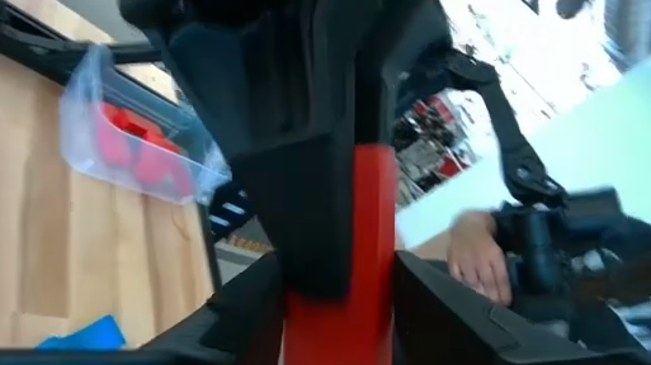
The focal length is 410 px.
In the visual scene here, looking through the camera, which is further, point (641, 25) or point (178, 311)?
point (641, 25)

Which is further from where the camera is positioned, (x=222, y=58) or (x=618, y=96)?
(x=618, y=96)

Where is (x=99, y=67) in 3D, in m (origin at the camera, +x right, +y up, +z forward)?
(-0.272, 0.138, 0.485)

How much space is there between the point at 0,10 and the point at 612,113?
13.023 feet

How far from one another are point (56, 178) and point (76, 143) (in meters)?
0.043

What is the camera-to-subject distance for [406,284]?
93mm

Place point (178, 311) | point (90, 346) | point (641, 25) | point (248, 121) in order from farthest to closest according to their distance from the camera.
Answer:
point (641, 25) → point (178, 311) → point (90, 346) → point (248, 121)

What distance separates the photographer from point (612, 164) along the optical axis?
329.6 centimetres

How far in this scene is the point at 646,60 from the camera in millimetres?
3351

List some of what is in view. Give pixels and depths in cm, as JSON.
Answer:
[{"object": "red bar", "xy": [376, 209], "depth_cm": 9.3}]

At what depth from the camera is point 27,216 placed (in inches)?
14.06

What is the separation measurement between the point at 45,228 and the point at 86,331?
0.113 meters

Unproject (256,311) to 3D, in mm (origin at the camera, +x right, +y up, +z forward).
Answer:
(-12, -22, 70)

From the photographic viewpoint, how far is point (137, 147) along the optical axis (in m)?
0.455

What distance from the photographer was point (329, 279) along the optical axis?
0.092 metres

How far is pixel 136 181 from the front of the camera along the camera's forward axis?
48.9 cm

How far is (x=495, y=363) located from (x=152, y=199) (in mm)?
514

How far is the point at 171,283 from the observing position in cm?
45.3
